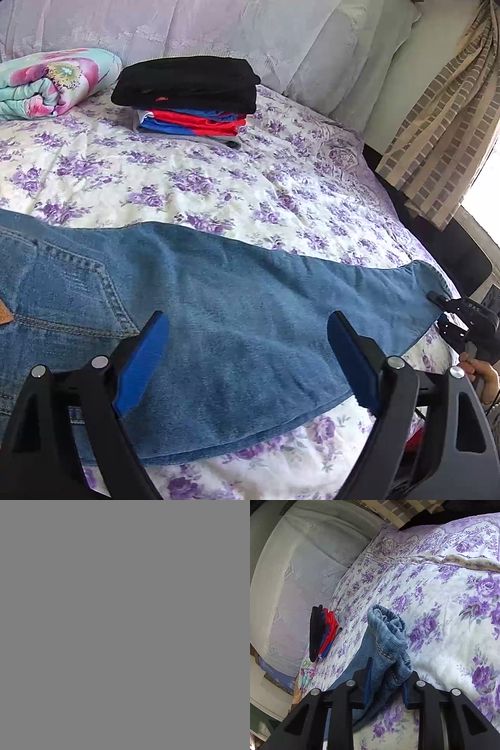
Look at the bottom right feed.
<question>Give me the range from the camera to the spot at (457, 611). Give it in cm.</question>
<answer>9.4 centimeters</answer>
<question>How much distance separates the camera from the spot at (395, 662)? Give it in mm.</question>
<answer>87 millimeters</answer>
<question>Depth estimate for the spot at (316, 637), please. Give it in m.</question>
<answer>0.552 meters</answer>
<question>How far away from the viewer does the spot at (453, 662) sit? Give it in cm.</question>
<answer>7.3 centimeters</answer>
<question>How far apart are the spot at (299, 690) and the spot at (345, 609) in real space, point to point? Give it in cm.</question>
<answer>90.3 centimeters</answer>
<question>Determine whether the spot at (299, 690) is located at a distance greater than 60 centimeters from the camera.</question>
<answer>Yes</answer>
